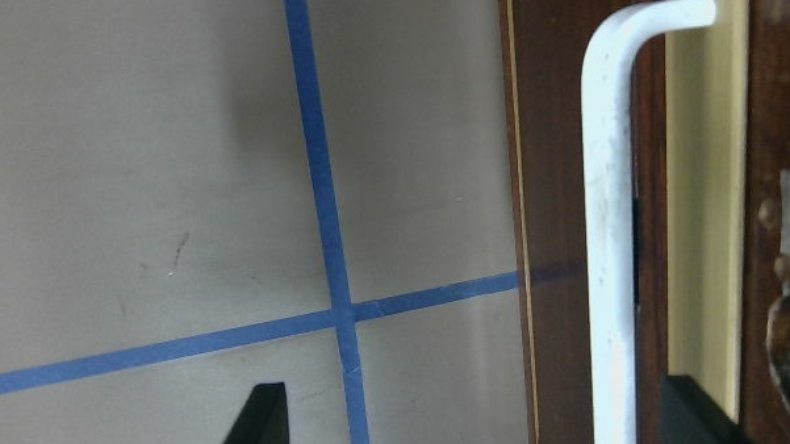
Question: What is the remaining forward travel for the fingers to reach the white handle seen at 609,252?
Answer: Estimated 1.0 cm.

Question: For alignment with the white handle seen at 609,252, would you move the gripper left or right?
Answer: Confirmed: right.

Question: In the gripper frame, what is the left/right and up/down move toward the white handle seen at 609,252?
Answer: The gripper should go 3.8 cm right and 3.5 cm up.

